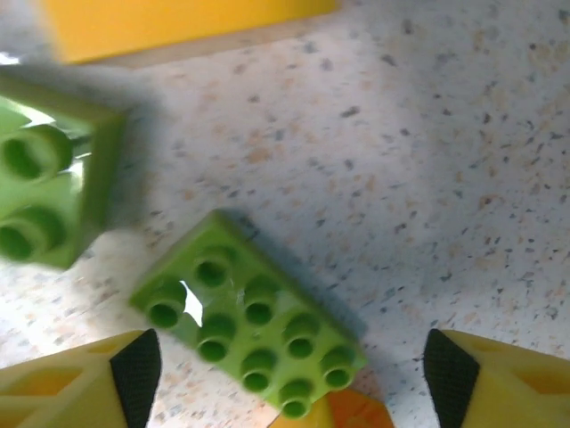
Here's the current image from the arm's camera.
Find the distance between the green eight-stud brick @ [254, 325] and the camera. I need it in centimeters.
around 8.7 cm

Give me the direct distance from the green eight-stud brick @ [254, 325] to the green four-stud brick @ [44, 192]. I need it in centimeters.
around 5.4 cm

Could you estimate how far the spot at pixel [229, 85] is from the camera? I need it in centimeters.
around 7.8 cm

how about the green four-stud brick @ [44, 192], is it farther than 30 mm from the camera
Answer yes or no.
yes

